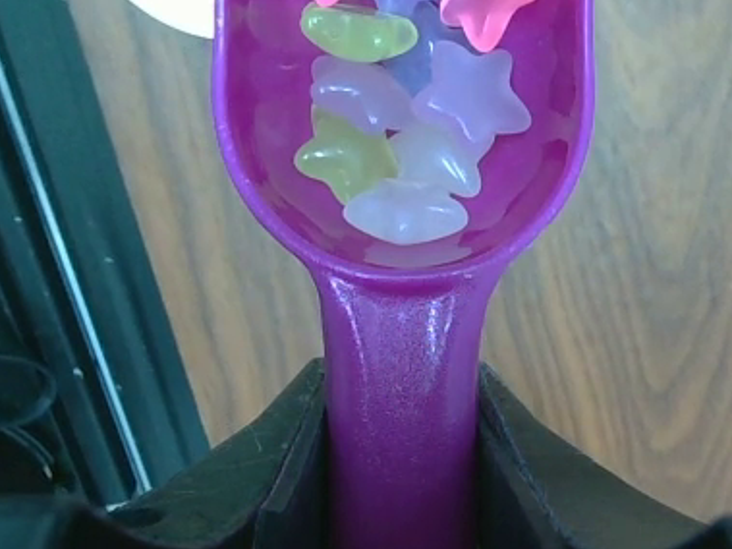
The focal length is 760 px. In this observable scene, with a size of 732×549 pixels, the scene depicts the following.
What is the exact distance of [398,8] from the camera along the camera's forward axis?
0.114 metres

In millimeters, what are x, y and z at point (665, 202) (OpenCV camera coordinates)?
(99, -24, 245)

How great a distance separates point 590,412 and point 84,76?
0.212 m

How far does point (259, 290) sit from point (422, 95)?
0.159 m

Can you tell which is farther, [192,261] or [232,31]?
[192,261]

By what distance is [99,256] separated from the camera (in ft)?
0.913

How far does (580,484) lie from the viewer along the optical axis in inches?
3.27

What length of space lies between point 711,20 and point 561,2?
13.6 centimetres

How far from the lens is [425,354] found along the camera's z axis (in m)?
0.106

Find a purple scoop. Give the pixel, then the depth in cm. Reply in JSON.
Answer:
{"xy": [406, 290], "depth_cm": 10.4}

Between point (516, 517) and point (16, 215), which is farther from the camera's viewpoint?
point (16, 215)

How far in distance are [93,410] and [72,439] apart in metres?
0.016

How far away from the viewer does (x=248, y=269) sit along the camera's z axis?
260mm

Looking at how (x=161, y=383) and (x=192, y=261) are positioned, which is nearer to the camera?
(x=192, y=261)

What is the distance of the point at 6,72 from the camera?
243 millimetres

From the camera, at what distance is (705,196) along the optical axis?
0.244 metres

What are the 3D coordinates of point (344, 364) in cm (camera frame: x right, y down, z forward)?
(-0.3, 1.3, 10.9)

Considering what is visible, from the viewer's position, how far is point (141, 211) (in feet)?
0.829
